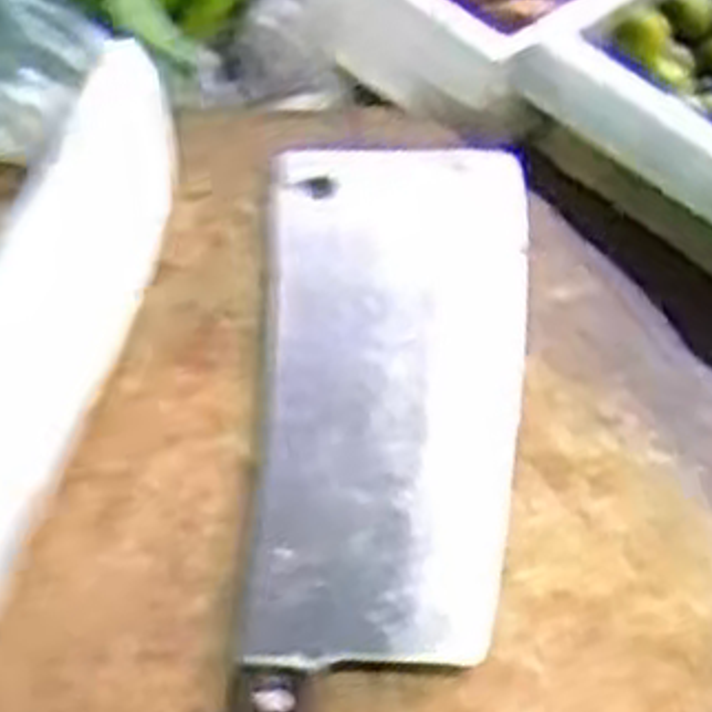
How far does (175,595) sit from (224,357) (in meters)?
0.096

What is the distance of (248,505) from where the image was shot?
22.68 inches

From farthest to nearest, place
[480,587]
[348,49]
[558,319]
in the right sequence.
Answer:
[348,49] > [558,319] > [480,587]

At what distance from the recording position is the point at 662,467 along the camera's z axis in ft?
1.905

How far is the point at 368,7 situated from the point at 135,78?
17.0cm

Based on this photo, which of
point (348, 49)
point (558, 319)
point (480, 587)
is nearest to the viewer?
point (480, 587)

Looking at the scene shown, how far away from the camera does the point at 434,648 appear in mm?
540

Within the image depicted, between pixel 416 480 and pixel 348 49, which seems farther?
pixel 348 49

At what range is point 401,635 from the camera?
1.775ft

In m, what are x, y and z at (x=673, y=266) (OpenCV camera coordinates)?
(0.136, -0.038, 0.723)

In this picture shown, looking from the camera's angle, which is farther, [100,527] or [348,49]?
[348,49]

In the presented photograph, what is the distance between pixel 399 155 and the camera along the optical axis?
2.163 feet

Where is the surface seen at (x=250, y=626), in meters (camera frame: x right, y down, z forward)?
(-0.034, 0.088, 0.542)

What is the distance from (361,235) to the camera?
63.1 cm

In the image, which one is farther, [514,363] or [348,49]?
[348,49]

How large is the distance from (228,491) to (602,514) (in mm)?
129

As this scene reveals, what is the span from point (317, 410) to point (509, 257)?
0.097 meters

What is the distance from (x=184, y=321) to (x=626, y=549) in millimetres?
184

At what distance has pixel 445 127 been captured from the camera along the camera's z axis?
685 mm

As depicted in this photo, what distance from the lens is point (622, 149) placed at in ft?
2.177

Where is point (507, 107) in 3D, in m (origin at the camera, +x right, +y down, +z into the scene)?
(0.061, -0.100, 0.685)

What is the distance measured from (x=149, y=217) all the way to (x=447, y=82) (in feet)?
0.595

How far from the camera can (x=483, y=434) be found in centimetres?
58.1
